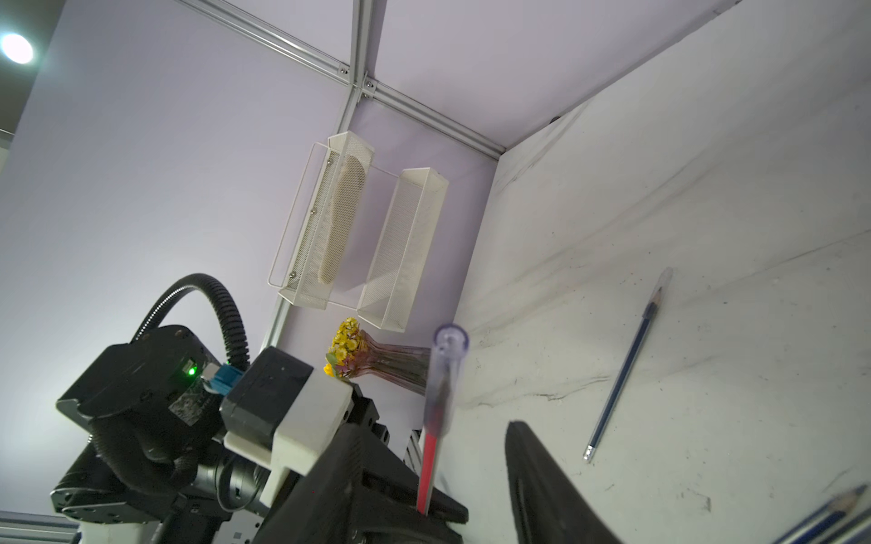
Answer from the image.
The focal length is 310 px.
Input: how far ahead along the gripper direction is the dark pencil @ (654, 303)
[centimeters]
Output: 19.1cm from the fingertips.
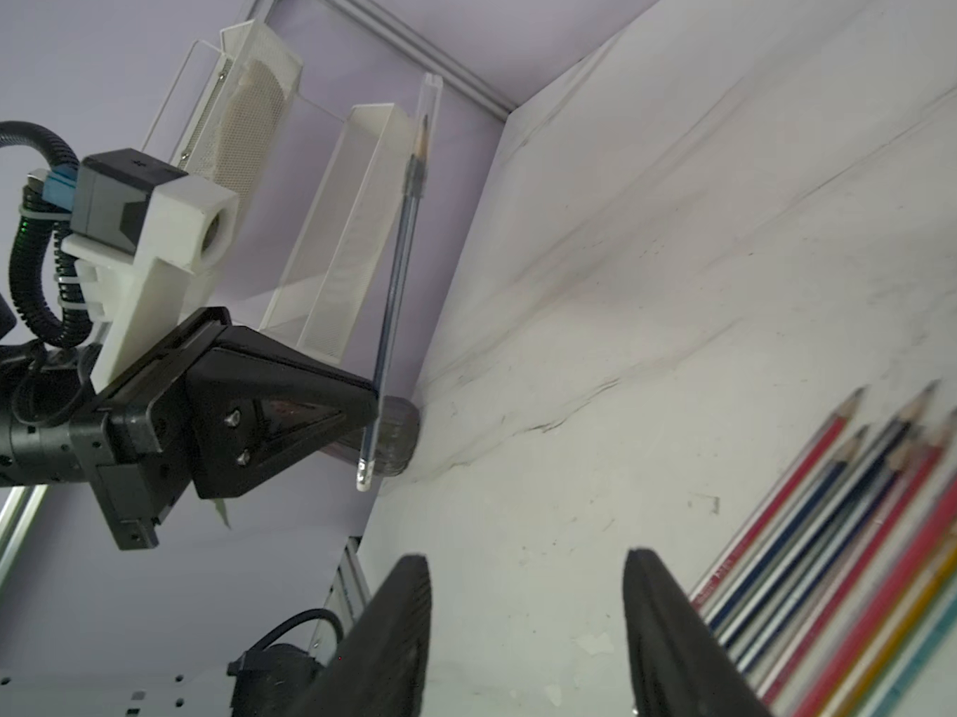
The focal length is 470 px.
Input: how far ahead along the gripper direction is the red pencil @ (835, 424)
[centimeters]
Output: 11.3cm from the fingertips.
